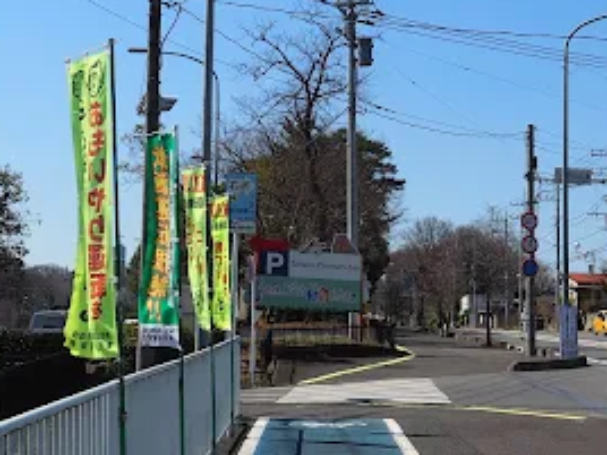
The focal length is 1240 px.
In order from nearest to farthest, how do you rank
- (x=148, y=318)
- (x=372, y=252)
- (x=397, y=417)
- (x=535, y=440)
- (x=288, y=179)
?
1. (x=148, y=318)
2. (x=535, y=440)
3. (x=397, y=417)
4. (x=288, y=179)
5. (x=372, y=252)

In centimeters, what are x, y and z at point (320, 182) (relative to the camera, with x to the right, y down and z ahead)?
(83, -216, 5934)

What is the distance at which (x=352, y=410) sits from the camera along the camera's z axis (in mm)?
21547

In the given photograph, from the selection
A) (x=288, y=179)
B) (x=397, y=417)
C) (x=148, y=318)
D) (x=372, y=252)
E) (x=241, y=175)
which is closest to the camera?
(x=148, y=318)

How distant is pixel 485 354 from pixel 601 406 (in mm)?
22328

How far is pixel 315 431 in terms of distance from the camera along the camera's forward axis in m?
17.4

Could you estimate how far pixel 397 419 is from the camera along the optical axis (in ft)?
63.4

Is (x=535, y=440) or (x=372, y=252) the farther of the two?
(x=372, y=252)

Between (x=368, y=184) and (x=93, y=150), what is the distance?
65.6m

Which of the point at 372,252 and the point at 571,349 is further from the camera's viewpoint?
the point at 372,252

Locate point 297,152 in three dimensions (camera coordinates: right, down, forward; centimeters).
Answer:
(-23, -344, 5742)

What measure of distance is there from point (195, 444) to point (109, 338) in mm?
4569

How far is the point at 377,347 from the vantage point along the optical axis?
138 ft

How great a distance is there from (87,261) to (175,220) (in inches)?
112

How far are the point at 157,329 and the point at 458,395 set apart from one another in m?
15.3

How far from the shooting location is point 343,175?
6397 centimetres

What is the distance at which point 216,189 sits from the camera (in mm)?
20255

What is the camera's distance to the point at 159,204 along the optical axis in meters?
10.7

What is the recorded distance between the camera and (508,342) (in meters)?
63.8

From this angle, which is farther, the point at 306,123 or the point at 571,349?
the point at 306,123

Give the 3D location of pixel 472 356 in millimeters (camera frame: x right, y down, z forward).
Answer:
(5712, 4378, 41787)

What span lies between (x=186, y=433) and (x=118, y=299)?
12.0 ft

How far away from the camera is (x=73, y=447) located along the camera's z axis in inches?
251
